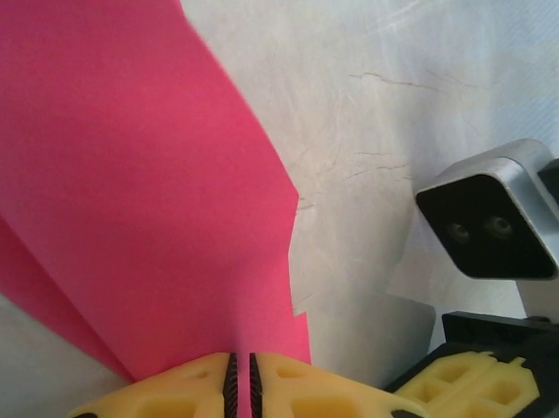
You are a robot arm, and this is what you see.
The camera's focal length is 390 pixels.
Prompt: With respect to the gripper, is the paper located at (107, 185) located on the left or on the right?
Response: Should be left.

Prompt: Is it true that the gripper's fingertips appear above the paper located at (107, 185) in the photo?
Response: No.

